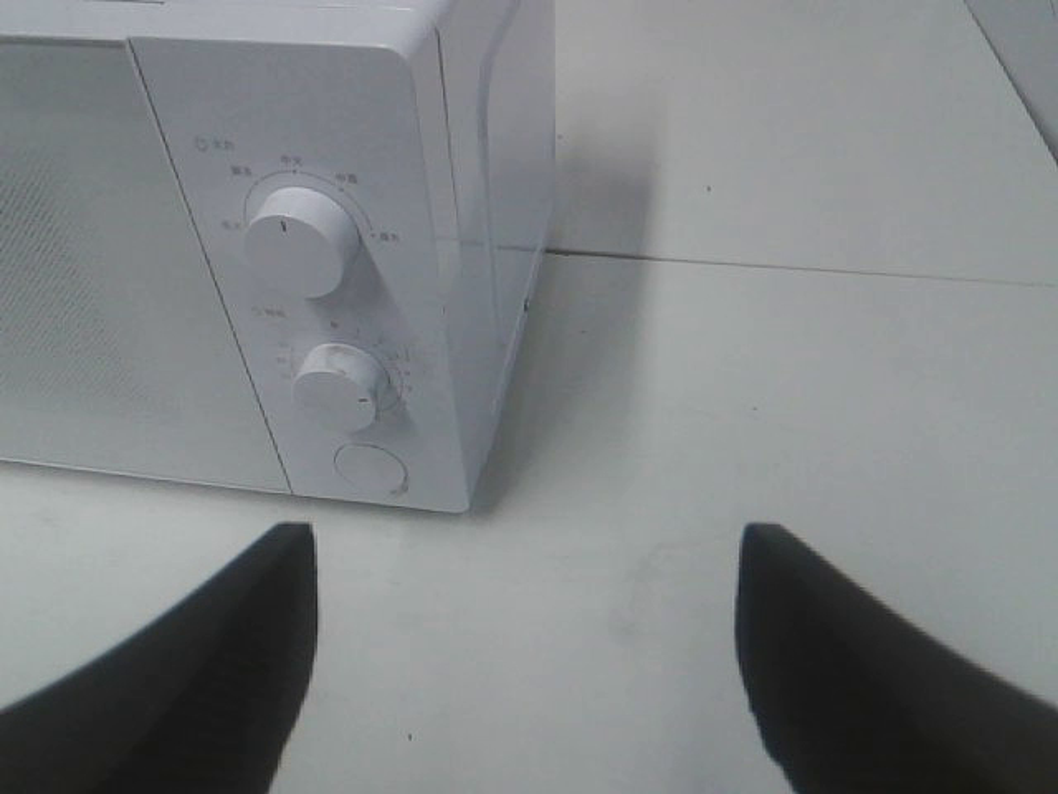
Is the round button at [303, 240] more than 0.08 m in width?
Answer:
Nope.
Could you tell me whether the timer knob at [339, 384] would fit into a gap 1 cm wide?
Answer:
Nope.
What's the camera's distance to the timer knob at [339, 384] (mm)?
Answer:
Roughly 333 mm.
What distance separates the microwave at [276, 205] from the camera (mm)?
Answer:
Roughly 285 mm.
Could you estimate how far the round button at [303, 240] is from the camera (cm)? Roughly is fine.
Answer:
Roughly 29 cm.
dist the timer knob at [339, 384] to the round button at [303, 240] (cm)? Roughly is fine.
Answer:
Roughly 7 cm.
